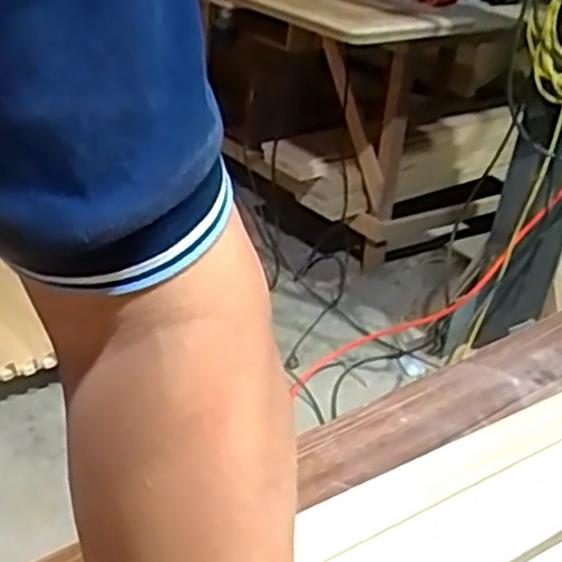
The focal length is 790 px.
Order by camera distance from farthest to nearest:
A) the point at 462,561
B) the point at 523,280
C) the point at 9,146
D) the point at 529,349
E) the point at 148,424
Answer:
the point at 523,280
the point at 462,561
the point at 529,349
the point at 148,424
the point at 9,146

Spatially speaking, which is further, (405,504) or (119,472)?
(405,504)

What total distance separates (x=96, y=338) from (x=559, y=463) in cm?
58.8

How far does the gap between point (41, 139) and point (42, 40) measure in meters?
0.026

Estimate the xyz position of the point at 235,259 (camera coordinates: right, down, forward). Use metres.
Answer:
(-0.016, -0.007, 0.281)

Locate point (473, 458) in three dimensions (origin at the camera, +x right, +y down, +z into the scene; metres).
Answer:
(0.205, 0.191, 0.839)

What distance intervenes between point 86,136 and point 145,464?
10.8cm

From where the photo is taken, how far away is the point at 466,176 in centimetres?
289.5

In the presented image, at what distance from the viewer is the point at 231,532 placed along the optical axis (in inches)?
10.22

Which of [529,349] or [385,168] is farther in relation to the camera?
[385,168]

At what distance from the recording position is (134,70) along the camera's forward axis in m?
0.237

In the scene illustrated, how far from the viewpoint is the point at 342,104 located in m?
2.495

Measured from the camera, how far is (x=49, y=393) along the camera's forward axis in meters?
1.857

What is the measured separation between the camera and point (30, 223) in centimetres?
23.3

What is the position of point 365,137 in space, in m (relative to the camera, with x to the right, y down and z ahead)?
(0.252, -0.429, 2.449)

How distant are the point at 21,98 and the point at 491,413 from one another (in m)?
0.549

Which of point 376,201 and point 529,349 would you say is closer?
point 529,349

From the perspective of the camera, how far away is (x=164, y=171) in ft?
0.811

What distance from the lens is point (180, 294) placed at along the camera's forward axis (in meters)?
0.264

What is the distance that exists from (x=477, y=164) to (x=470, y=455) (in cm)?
216.3

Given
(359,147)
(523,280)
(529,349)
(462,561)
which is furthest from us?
(359,147)

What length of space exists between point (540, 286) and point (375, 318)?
0.533 meters

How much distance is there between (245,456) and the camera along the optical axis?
10.46 inches
